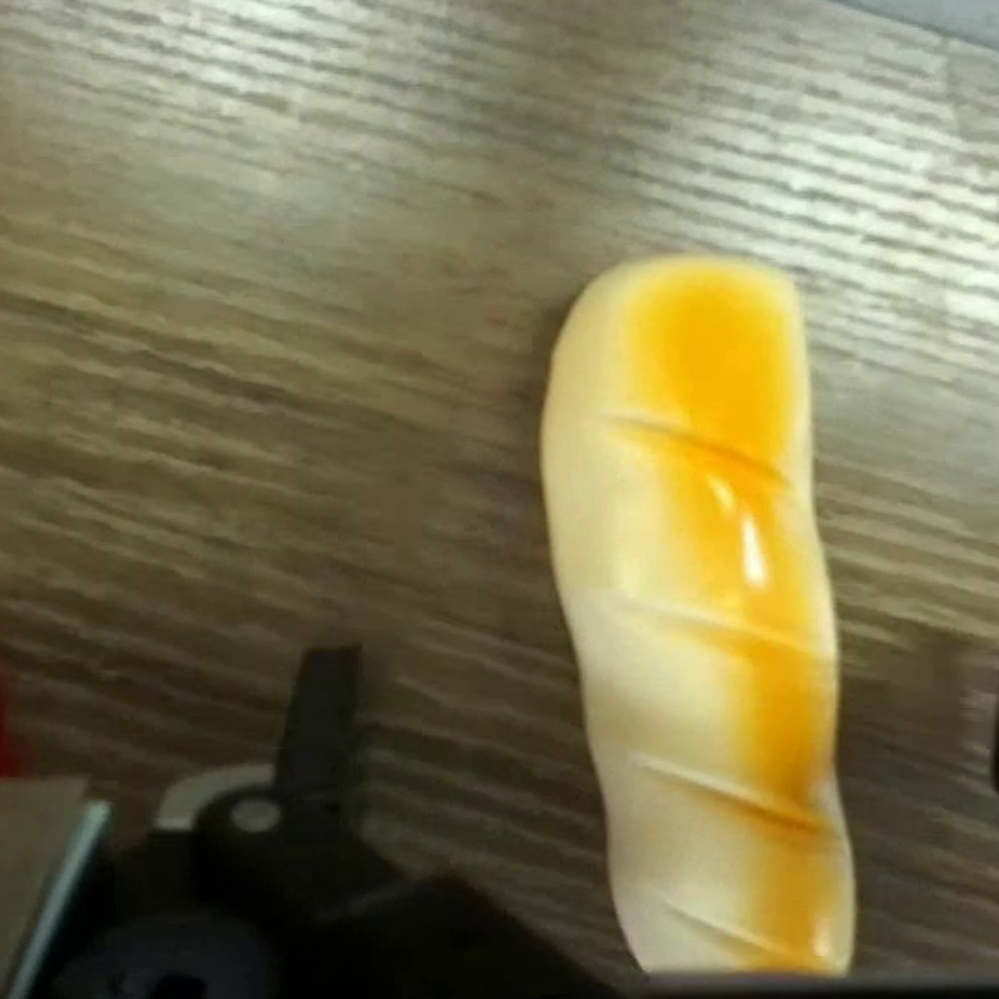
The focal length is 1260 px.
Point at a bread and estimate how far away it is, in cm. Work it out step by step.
Position in the image: (679, 412)
Edge pixels: (573, 633), (831, 606)
Apparent size = sqrt((831 - 573)^2 + (633 - 606)^2) = 259 px
Real size: about 3.0 cm
Depth = focal length * real size / apparent size = 1260 * 3.0 / 259 = 14.6 cm
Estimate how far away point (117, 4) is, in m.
0.158
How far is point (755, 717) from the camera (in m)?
0.144
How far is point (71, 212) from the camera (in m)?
0.160
